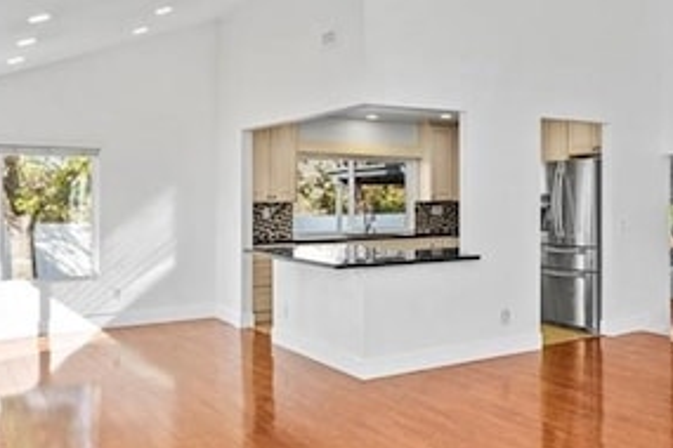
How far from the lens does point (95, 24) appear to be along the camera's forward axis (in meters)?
6.45

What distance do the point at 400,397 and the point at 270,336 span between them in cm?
272

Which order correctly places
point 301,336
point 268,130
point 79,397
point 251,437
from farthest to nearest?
point 268,130
point 301,336
point 79,397
point 251,437

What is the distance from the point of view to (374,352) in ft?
19.8

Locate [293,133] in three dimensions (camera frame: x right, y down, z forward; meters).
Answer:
(-0.42, -0.99, 8.42)

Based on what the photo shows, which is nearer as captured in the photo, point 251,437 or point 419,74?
point 251,437

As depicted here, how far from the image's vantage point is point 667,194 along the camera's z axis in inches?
296

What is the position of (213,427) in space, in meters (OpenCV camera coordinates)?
(-0.72, 1.25, 4.95)

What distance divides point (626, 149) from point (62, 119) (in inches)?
225

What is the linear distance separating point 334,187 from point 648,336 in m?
3.96

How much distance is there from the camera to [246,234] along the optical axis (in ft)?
27.5

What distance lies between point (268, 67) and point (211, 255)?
251 centimetres

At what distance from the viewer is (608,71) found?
709 centimetres

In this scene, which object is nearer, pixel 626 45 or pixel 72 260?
pixel 626 45

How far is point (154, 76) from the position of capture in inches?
343

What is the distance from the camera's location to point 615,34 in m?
7.15

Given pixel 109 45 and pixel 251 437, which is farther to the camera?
pixel 109 45

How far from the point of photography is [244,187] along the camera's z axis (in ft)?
27.4

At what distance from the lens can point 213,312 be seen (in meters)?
9.10

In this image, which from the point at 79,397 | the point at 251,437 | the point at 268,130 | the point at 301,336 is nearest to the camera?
the point at 251,437

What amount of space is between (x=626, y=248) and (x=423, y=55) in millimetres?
2885

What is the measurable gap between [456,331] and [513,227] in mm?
1051

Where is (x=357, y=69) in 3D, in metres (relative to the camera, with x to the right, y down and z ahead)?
(0.19, -1.22, 6.05)
